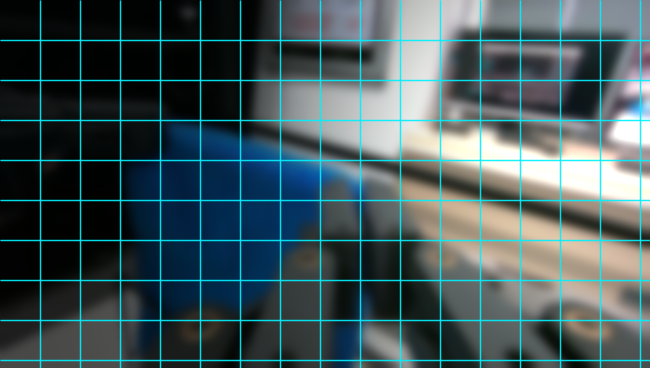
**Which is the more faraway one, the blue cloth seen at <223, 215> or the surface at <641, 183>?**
the surface at <641, 183>

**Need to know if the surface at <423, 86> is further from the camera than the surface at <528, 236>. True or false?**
true

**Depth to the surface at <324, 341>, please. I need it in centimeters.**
5.0 centimeters

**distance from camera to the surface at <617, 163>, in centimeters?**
114.6 centimeters

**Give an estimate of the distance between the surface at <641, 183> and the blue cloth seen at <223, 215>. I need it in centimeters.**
131.2 centimeters

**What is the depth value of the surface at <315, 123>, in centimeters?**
156.3 centimeters

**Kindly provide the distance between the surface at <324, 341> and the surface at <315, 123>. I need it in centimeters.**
154.4 centimeters

